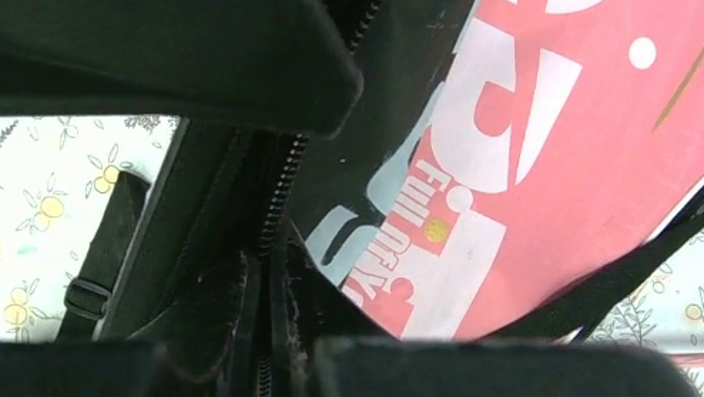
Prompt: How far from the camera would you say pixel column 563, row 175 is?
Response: 0.324m

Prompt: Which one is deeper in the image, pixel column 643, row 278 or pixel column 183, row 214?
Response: pixel column 643, row 278

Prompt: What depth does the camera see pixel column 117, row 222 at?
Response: 0.309m

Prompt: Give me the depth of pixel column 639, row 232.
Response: 0.331m

